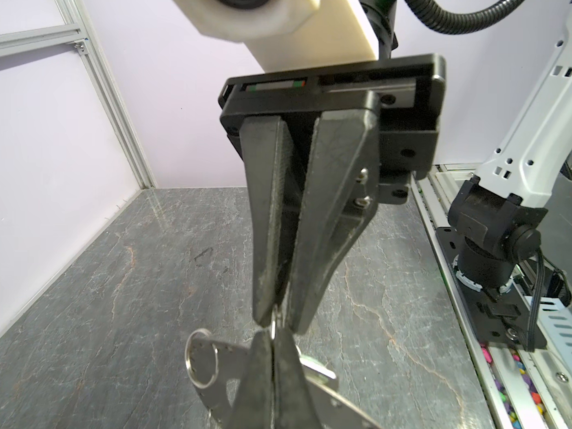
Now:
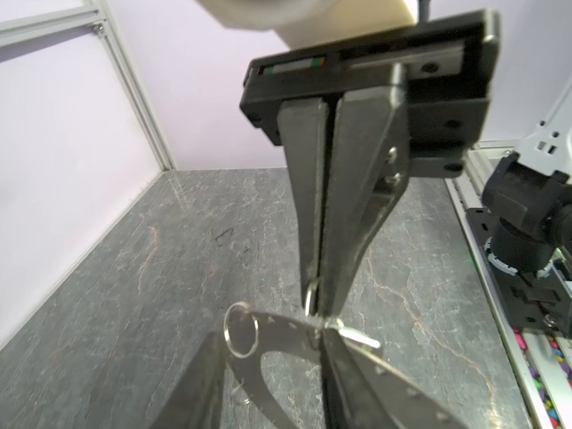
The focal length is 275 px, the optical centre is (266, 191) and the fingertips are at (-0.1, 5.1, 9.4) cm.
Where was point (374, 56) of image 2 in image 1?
[340, 85]
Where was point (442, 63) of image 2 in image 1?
[398, 97]
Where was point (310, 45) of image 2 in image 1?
[283, 69]
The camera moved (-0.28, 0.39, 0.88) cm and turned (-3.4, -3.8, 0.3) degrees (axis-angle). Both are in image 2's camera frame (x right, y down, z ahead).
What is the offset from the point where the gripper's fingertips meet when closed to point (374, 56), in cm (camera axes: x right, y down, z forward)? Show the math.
Same point in image 1: (340, 85)
Lens distortion: small, but non-square pixels can throw off triangulation
Depth by eye: about 10.9 cm
Right of the camera: about 4.3 cm
Down from the camera: about -5.0 cm
From the fingertips = (right, down, depth) - fingertips = (4.3, -5.0, 10.9) - (-0.1, 5.1, 9.4) = (4.4, -10.1, 1.5) cm
If I closed now, would that point be between the fingertips? no
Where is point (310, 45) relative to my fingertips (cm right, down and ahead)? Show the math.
Same point in image 1: (283, 69)
Lens distortion: small
With the camera's turn undone = (283, 69) rotated by (3.4, 3.8, -0.3) degrees = (301, 48)
Disparity in x = 301 - 310 = -9 px, too small to triangulate
Depth by eye: about 12.5 cm
Right of the camera: about 2.0 cm
Down from the camera: about -6.2 cm
From the fingertips = (right, down, depth) - fingertips = (2.0, -6.2, 12.5) - (-0.1, 5.1, 9.4) = (2.1, -11.3, 3.1) cm
If I closed now, would that point be between the fingertips? no
